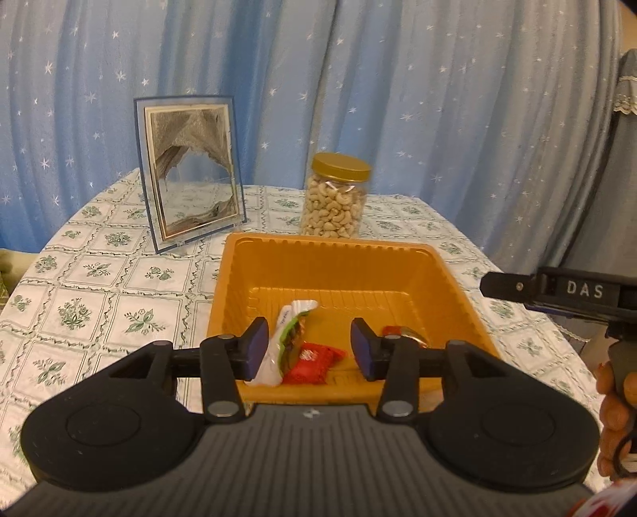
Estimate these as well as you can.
Is it the case that the surface at x=427, y=33 lies farther from the camera than the surface at x=188, y=372?
yes
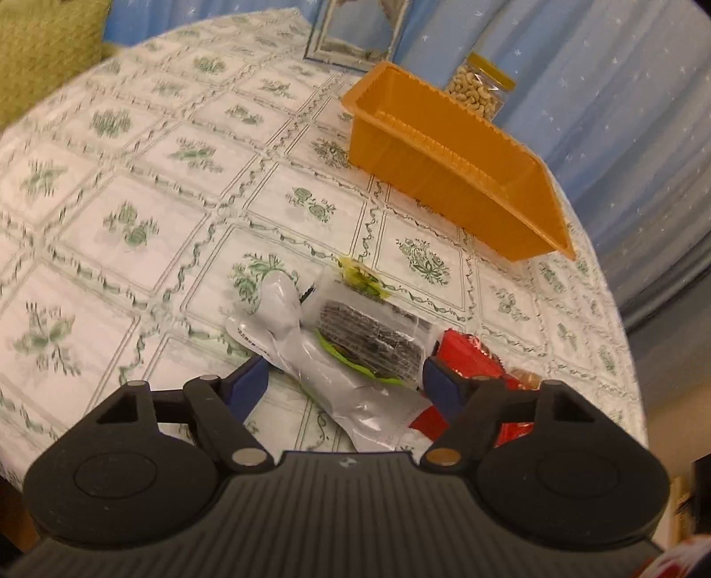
Is it the case that the surface at x=199, y=407 lies farther from the camera than the surface at x=526, y=360?
no
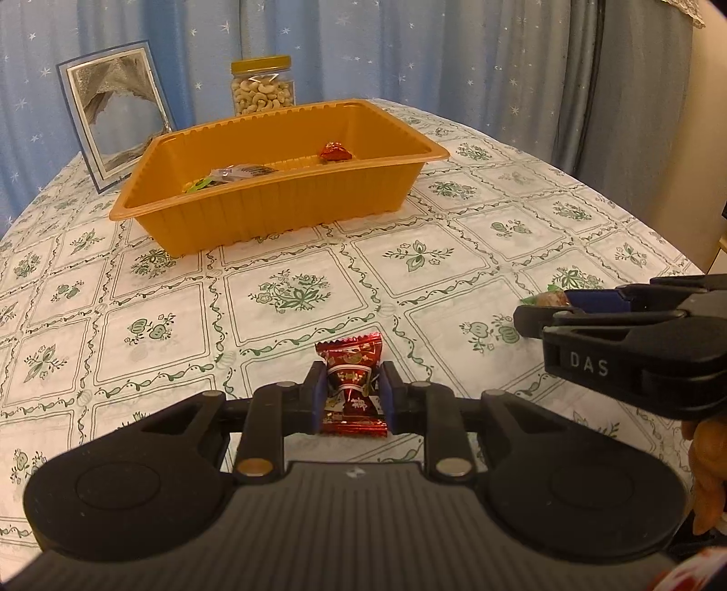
Is it the case that the surface at x=621, y=320 lies farther from the camera than the surface at x=590, y=511?
yes
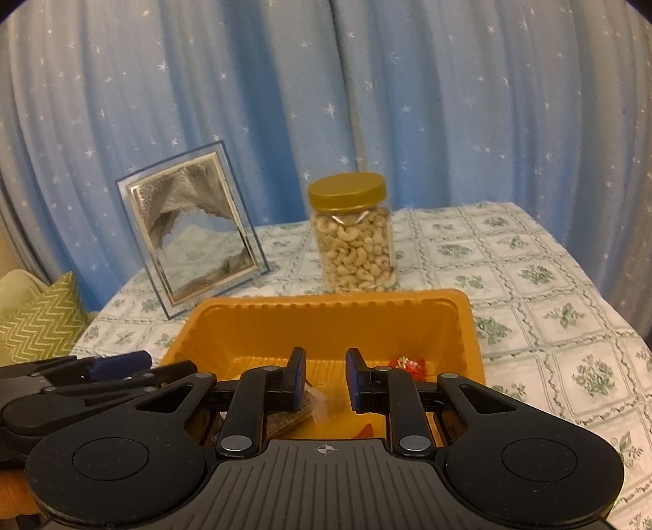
Is it the case that the surface at x=305, y=78 lies farther from the camera than the surface at x=180, y=118?
no
